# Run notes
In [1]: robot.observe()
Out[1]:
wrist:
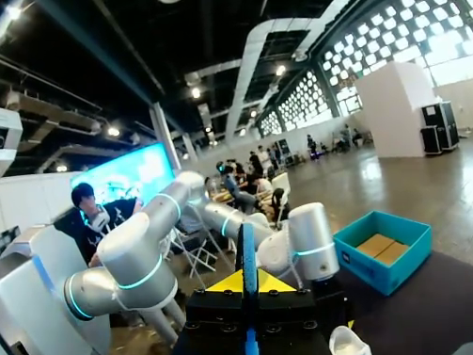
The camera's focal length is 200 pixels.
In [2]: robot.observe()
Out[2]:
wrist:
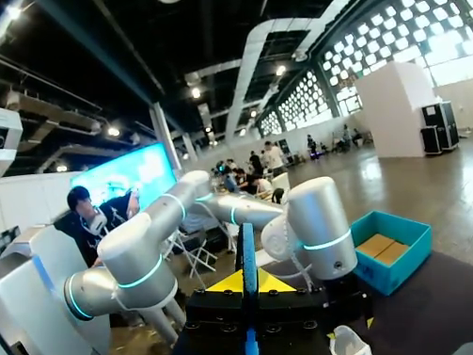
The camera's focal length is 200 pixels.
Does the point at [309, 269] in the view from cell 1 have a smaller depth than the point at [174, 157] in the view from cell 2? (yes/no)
yes

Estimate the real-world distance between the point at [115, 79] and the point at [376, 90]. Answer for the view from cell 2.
7.20m

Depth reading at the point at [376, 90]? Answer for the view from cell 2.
4.22m

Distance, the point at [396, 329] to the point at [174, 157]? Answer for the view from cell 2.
7.09m

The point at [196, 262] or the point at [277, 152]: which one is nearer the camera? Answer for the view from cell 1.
the point at [196, 262]

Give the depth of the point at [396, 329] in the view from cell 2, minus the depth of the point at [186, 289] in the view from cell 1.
-2.13m

